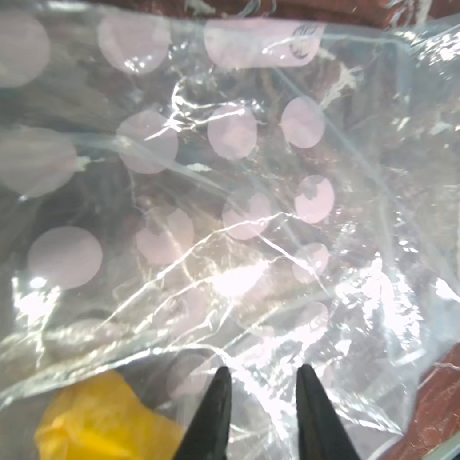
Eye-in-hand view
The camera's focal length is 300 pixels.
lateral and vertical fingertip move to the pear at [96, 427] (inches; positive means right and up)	[-2.8, -1.8]
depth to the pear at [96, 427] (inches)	4.9
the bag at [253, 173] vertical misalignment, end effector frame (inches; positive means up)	1.2
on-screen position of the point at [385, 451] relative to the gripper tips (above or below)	below
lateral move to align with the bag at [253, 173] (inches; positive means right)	-0.2
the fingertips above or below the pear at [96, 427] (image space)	above
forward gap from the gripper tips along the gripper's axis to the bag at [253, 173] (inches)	3.5
